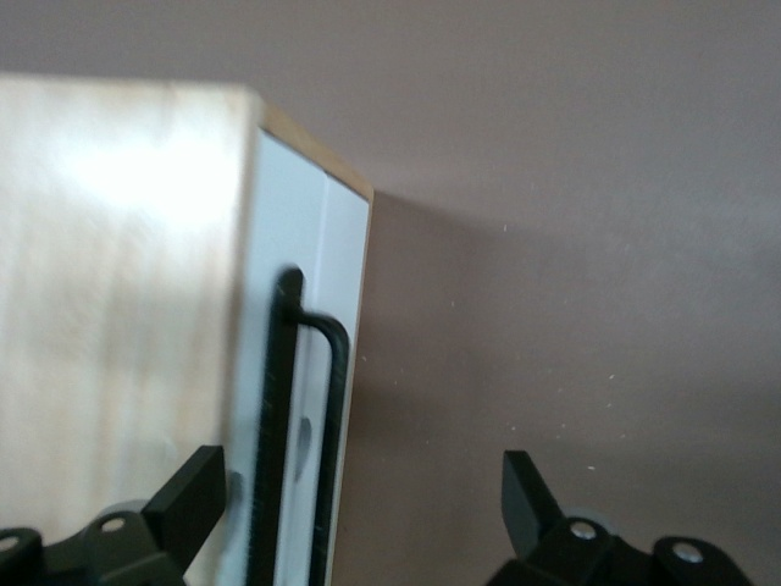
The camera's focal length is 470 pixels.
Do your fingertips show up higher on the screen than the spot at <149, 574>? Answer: yes
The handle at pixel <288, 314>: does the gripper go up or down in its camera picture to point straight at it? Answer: up
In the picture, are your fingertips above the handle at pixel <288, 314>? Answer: no
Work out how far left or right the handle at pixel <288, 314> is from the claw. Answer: 3.8 cm left
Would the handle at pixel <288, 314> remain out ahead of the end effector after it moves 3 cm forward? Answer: yes
